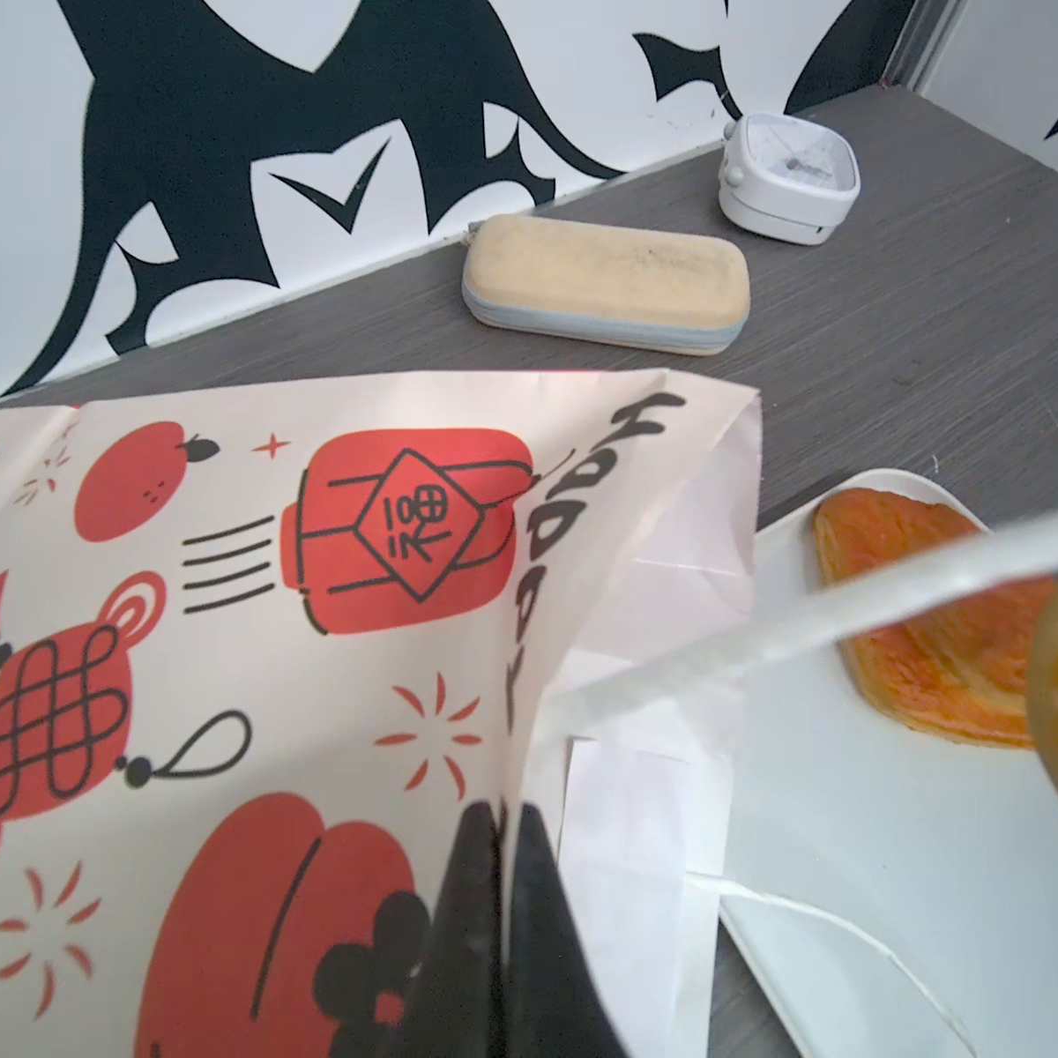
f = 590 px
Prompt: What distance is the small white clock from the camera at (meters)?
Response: 0.429 metres

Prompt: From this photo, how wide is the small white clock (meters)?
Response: 0.094 metres

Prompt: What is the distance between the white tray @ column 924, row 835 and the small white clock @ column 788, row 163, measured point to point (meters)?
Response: 0.407 metres

